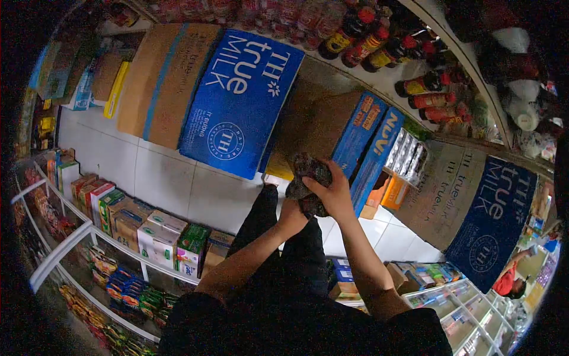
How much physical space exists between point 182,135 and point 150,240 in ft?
2.414

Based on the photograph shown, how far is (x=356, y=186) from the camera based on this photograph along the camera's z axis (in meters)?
0.373

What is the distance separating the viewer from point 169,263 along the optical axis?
31.72 inches

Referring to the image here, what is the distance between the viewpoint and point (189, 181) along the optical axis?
3.492 ft

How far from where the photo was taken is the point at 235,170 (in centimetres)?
53.2

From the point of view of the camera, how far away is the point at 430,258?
1414mm

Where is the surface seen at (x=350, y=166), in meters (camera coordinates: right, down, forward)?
(0.124, -0.026, 0.358)

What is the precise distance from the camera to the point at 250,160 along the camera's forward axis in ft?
1.711

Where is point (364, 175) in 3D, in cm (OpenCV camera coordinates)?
(16.1, -1.0, 36.9)

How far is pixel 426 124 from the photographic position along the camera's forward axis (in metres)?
0.579

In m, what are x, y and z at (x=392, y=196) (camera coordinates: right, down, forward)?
(0.441, 0.072, 0.696)

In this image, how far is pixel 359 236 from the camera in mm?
304

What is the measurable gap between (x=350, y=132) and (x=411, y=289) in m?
1.562

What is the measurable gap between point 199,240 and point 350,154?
0.951 meters

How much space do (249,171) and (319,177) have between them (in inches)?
11.27

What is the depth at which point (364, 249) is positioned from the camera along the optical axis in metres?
0.301

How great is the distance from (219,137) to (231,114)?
0.075 meters
